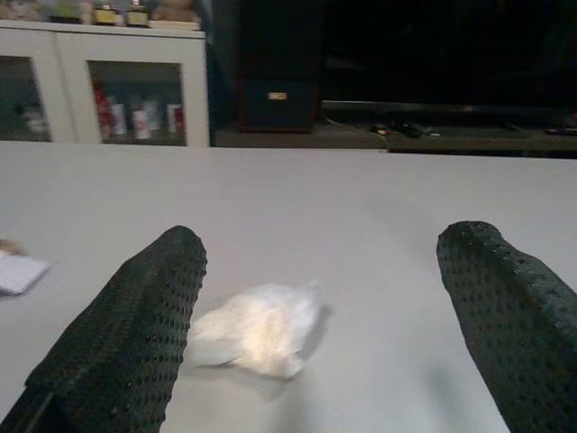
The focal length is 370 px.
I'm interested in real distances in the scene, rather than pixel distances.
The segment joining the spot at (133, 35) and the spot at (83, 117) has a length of 259 millimetres.
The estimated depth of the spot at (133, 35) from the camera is 887 millimetres.
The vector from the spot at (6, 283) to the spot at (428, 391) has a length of 287 millimetres.
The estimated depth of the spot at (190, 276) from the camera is 90 millimetres.
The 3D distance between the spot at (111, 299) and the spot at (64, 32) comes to 1048 millimetres.
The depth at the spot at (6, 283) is 255 millimetres.
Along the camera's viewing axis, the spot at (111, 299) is 66 millimetres out.
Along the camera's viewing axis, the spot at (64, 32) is 864 millimetres out.
